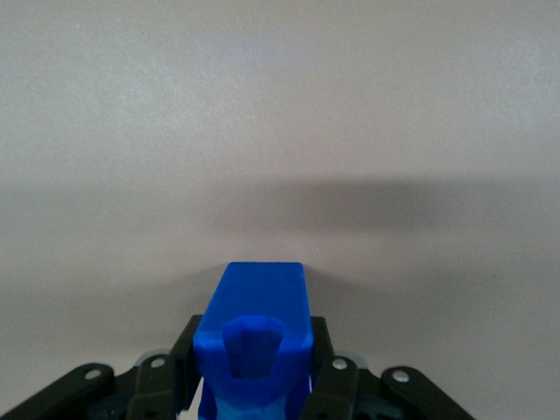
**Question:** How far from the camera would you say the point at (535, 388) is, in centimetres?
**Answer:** I'd say 22.0 centimetres.

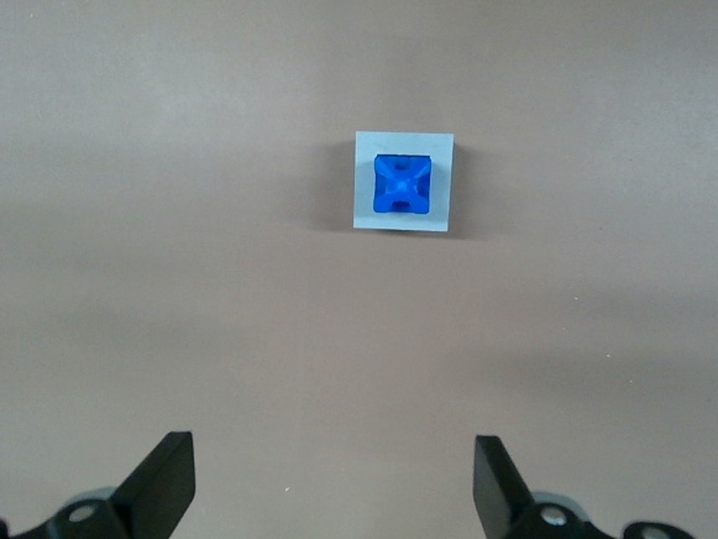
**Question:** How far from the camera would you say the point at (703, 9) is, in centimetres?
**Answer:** I'd say 45.9 centimetres.

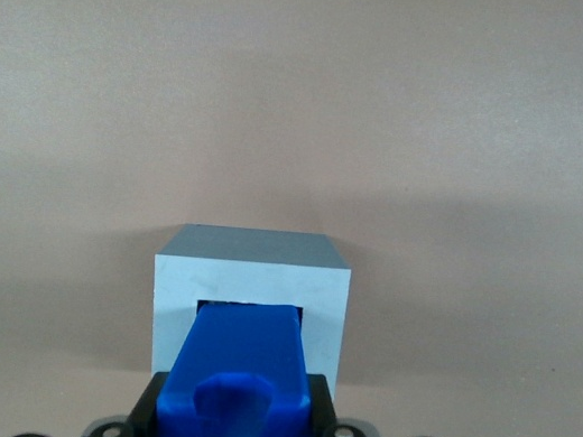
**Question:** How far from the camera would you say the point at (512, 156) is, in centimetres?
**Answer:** I'd say 27.6 centimetres.

